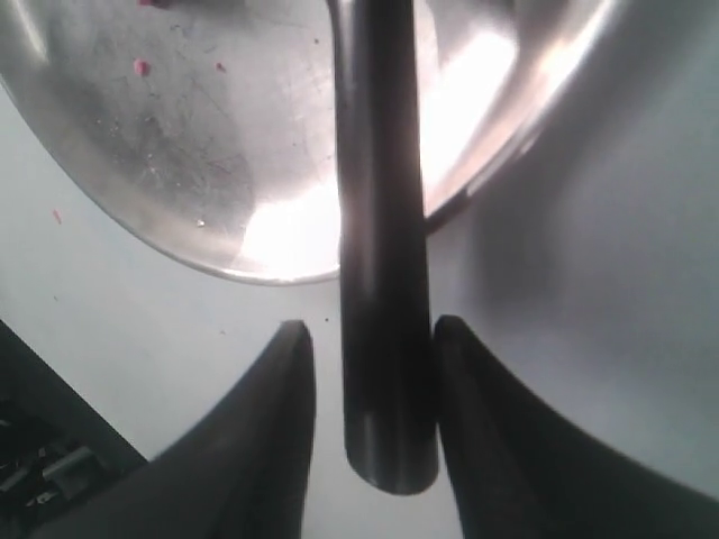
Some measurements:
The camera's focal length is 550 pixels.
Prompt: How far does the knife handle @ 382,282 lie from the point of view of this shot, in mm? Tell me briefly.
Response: Relative to the camera, the knife handle @ 382,282 sits at a depth of 106 millimetres.

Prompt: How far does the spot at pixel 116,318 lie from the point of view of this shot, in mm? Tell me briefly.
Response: Relative to the camera, the spot at pixel 116,318 sits at a depth of 278 millimetres.

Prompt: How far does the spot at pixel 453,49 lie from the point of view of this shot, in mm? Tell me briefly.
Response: Relative to the camera, the spot at pixel 453,49 sits at a depth of 125 millimetres.

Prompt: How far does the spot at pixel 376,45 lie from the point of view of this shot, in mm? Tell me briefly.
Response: Relative to the camera, the spot at pixel 376,45 sits at a depth of 105 millimetres.

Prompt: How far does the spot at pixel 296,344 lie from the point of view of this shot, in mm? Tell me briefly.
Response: Relative to the camera, the spot at pixel 296,344 sits at a depth of 107 millimetres.

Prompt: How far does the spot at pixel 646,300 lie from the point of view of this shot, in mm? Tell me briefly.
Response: Relative to the camera, the spot at pixel 646,300 sits at a depth of 120 millimetres.

